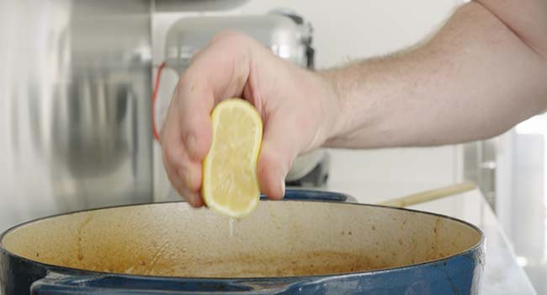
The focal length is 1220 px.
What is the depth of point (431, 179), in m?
1.56
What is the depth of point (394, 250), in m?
0.79
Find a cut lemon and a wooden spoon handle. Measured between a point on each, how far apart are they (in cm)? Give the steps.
Cut lemon: at (233, 159), depth: about 74.9 cm
Wooden spoon handle: at (430, 195), depth: about 120.6 cm
Offset across the image: about 18.3 cm
Depth offset = 120.6 - 74.9 = 45.7 cm
Total distance = sqrt(offset across the image^2 + depth offset^2) = sqrt(18.3^2 + 45.7^2) = 49.2 cm
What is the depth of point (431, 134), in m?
1.04
